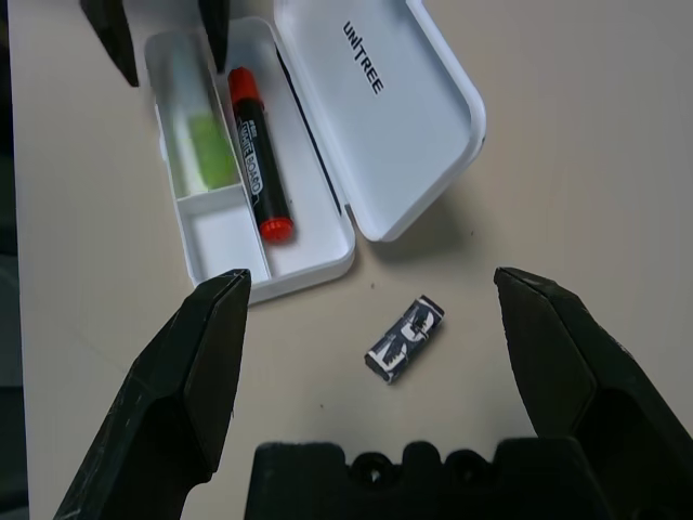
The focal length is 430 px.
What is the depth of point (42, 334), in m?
0.202
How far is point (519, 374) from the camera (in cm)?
10.6
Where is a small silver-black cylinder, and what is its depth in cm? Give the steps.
Position in the image: (404, 337)
Edges: (375, 373), (433, 303)
Apparent size = √((433 - 375)² + (373 - 303)²) = 91 px
True size ≈ 4.4 cm
Depth = focal length × true size / apparent size = 430 × 4.4 / 91 = 20.8 cm
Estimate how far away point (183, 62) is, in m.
0.271
